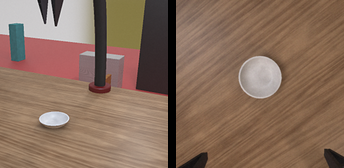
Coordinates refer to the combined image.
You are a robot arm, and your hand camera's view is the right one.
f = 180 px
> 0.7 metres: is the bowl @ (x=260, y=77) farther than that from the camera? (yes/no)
no
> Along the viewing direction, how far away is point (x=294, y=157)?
approximately 41.5 centimetres
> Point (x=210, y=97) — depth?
approximately 39.4 centimetres
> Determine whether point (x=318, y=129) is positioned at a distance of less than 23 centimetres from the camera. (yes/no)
no
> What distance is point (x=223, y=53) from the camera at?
approximately 37.3 centimetres
